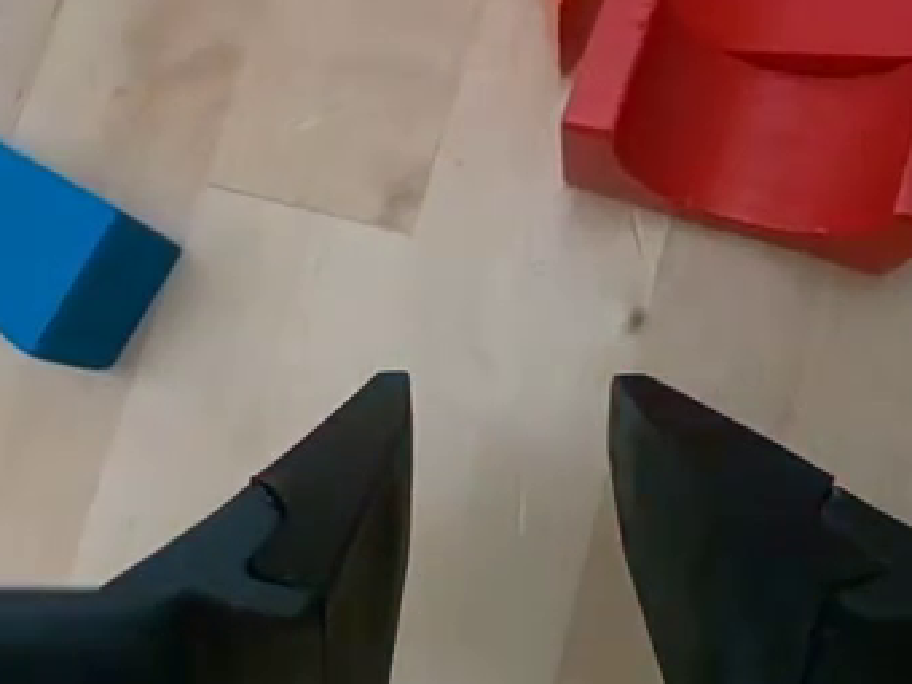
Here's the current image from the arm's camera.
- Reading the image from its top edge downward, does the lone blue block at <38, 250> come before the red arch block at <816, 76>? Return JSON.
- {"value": "no"}
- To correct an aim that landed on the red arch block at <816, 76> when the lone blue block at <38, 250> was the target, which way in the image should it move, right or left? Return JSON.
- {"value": "left"}
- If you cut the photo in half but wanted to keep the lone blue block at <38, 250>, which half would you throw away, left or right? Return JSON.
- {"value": "right"}
